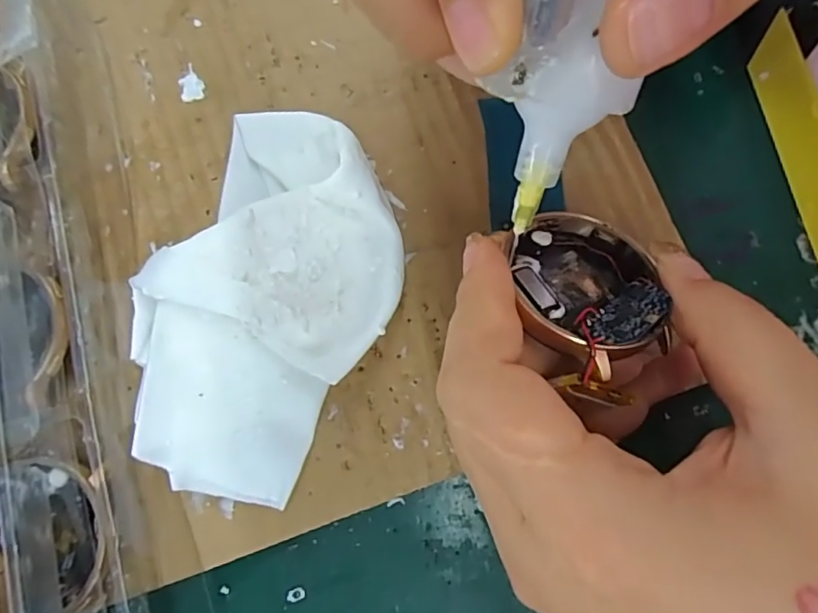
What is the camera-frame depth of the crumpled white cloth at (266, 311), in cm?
16.3
